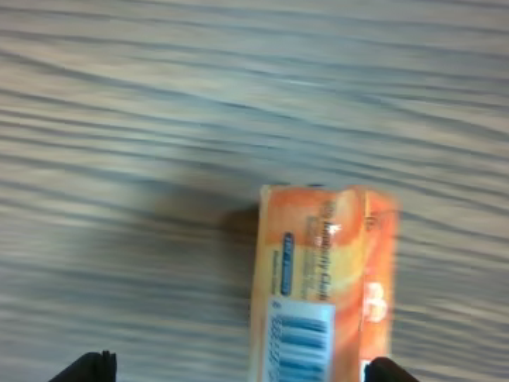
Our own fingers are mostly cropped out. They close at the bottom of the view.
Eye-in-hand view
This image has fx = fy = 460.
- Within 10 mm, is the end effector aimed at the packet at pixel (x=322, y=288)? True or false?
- false
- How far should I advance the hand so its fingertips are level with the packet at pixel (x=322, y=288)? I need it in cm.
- Measured along the approach axis, the fingertips are short of the packet at pixel (x=322, y=288) by 0.9 cm.
